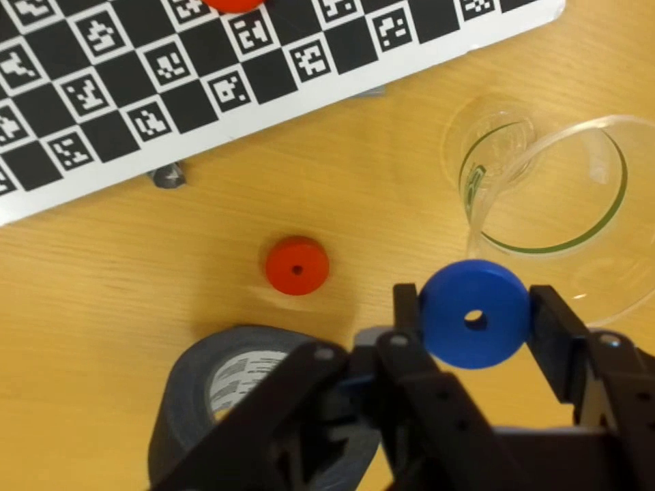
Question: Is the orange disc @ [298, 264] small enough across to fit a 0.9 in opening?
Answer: no

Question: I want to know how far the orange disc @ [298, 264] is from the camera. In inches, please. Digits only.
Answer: 11.6

